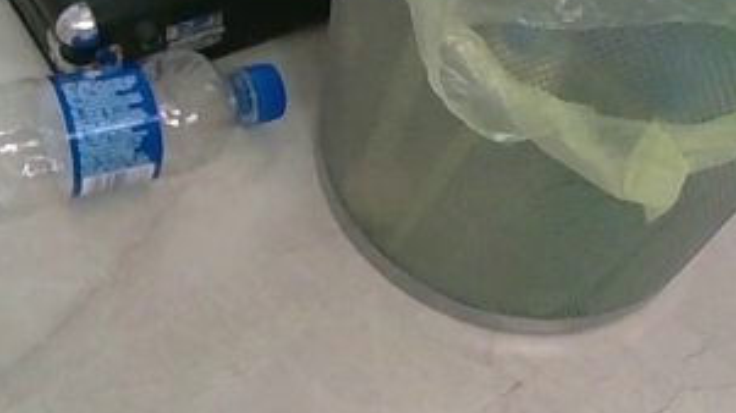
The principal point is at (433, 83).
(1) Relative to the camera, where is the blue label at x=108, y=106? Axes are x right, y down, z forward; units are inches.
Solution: (-5.7, 0.4, 16.9)
